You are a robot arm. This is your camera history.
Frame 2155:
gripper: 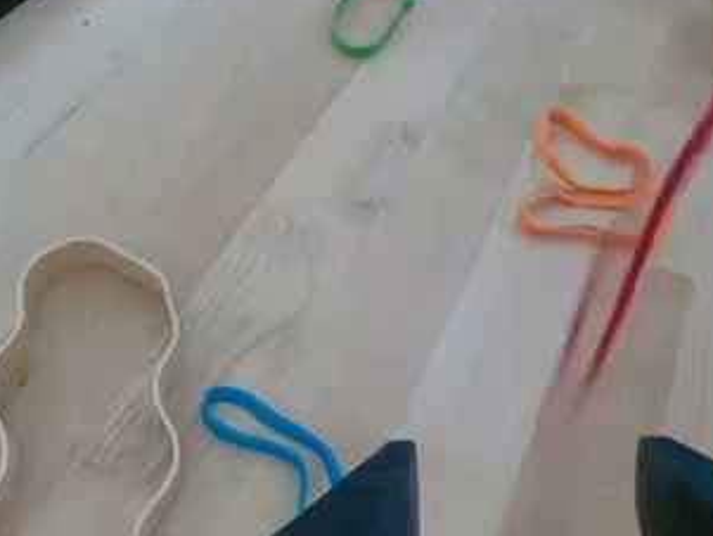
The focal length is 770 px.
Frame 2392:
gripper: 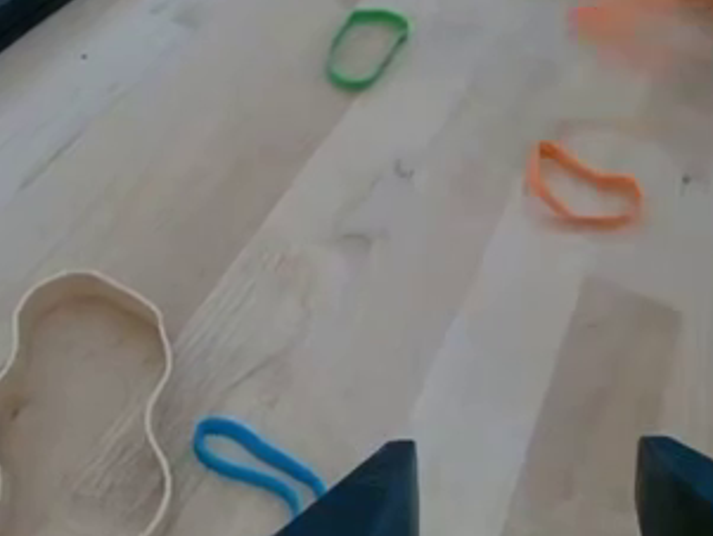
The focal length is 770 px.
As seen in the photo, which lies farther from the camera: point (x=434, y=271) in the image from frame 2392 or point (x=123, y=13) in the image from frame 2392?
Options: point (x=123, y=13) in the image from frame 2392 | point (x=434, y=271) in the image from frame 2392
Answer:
point (x=123, y=13) in the image from frame 2392
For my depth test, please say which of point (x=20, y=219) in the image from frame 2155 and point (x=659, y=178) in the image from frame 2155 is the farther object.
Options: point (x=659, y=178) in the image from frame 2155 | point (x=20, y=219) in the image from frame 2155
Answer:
point (x=659, y=178) in the image from frame 2155
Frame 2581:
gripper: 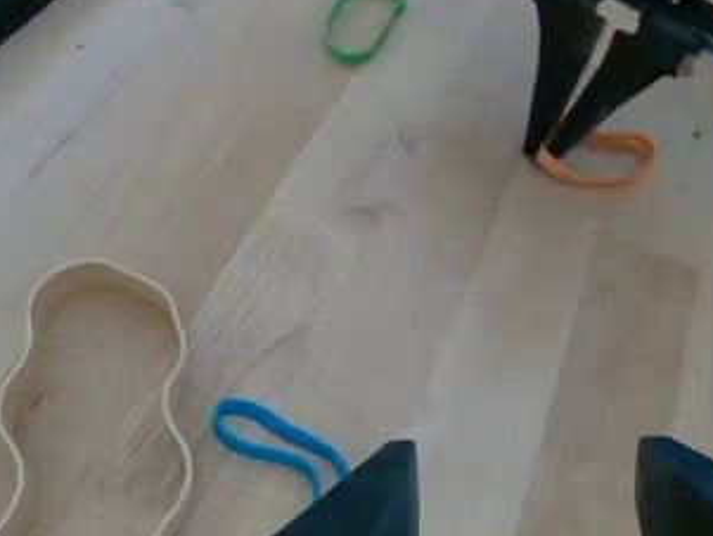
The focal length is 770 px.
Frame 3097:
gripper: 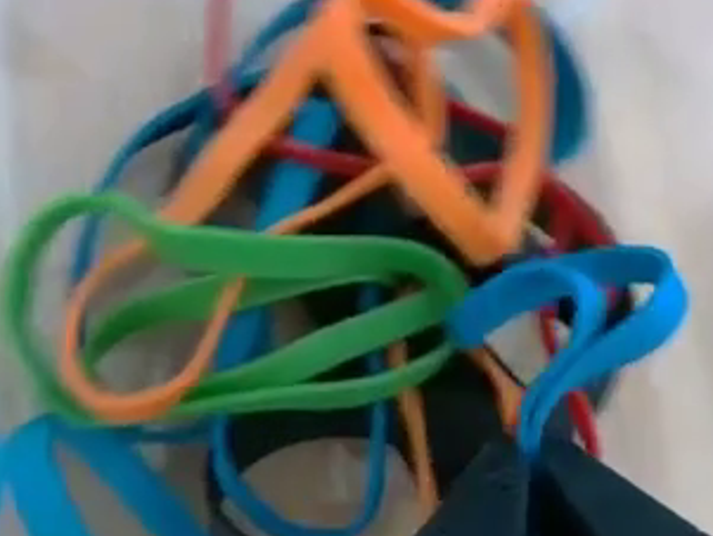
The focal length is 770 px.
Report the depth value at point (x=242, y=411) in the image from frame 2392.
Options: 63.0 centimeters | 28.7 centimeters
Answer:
28.7 centimeters
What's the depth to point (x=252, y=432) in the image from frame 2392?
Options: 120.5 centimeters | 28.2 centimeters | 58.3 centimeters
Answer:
28.2 centimeters
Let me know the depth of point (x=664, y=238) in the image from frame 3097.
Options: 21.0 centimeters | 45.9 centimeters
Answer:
21.0 centimeters
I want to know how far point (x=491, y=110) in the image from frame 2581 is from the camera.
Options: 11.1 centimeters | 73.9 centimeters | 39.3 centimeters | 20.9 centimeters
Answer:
39.3 centimeters
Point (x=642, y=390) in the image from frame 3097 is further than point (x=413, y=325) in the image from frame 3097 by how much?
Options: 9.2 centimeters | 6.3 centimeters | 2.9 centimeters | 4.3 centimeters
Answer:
6.3 centimeters
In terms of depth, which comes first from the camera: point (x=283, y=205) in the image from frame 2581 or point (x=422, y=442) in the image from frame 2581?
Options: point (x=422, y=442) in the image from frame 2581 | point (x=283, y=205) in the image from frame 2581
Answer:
point (x=422, y=442) in the image from frame 2581
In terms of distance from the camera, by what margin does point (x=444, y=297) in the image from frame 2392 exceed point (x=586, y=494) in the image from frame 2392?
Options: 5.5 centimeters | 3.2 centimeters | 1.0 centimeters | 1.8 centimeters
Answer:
5.5 centimeters
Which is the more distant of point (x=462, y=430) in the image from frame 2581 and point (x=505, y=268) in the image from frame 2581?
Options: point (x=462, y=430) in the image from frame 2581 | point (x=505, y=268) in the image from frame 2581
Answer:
point (x=505, y=268) in the image from frame 2581
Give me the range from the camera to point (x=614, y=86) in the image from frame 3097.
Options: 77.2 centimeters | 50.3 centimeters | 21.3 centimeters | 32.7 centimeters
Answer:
21.3 centimeters
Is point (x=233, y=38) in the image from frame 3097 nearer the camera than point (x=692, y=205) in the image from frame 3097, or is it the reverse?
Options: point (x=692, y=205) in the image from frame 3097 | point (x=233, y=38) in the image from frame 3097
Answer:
point (x=233, y=38) in the image from frame 3097
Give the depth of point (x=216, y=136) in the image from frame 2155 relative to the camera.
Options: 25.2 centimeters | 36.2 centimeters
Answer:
36.2 centimeters
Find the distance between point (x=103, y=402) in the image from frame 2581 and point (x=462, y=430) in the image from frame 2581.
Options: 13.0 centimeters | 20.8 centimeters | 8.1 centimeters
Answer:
13.0 centimeters
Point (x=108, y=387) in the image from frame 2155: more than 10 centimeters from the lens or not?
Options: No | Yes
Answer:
Yes
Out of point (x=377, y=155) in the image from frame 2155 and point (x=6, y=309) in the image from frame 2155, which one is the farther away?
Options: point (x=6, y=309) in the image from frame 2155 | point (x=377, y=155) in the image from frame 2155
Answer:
point (x=377, y=155) in the image from frame 2155
